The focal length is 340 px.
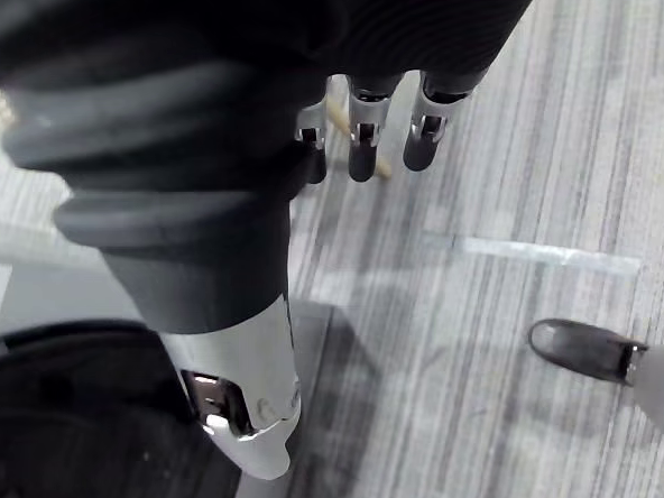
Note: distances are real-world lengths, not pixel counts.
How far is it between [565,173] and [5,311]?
70.7cm

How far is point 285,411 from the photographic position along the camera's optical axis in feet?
0.227

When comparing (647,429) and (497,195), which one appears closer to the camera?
(647,429)

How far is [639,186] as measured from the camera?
1.633ft

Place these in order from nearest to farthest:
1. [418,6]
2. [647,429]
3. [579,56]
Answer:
1. [418,6]
2. [647,429]
3. [579,56]

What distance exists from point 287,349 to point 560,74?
70.8 centimetres

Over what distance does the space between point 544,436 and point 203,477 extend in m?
0.485

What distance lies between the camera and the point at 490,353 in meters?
0.537

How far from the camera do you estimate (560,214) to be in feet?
1.755

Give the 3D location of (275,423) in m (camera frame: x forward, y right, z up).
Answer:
(0.068, -0.012, -0.036)

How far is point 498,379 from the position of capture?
525mm

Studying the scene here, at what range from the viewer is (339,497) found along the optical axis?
0.606 m

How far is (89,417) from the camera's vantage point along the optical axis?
0.326 metres

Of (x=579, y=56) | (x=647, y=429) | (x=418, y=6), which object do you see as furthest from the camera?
(x=579, y=56)

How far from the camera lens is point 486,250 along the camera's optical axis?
1.877 ft

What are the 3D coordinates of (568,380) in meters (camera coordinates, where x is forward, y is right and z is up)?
(0.487, 0.341, -0.191)

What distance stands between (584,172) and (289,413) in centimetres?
62.9

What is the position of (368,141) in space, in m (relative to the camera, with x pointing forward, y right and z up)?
(0.163, 0.017, 0.051)

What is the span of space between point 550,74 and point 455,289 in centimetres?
39.4

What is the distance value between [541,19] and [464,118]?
20.2cm

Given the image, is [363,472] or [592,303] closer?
[592,303]

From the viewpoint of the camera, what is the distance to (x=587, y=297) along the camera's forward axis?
19.66 inches

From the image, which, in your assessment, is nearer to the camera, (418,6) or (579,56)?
(418,6)
